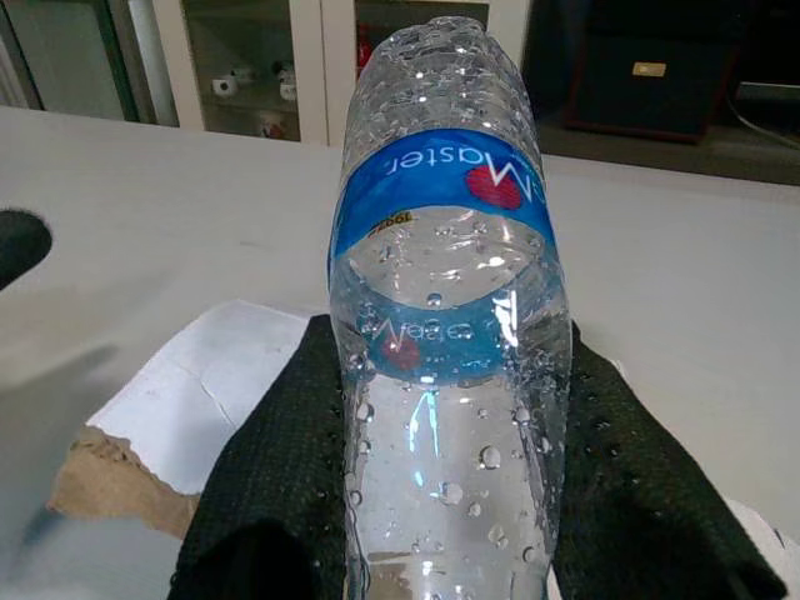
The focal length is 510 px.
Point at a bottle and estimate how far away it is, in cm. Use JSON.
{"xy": [446, 301], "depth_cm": 7.3}
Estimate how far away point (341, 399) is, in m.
0.071
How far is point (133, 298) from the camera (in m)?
0.284
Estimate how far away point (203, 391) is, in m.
0.168
